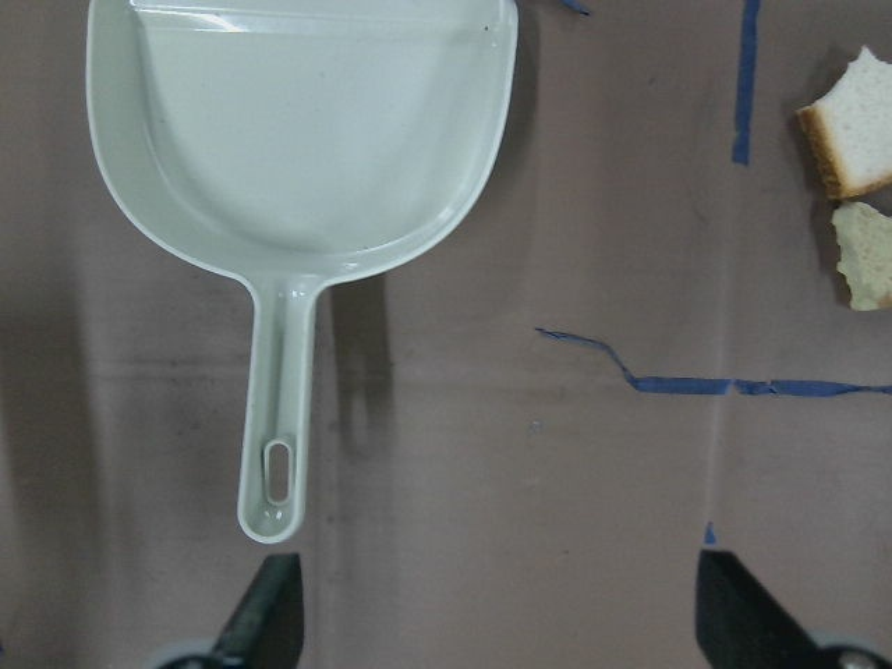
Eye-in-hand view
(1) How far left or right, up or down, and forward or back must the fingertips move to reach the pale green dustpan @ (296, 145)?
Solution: 103 millimeters to the left / 144 millimeters up / 241 millimeters forward
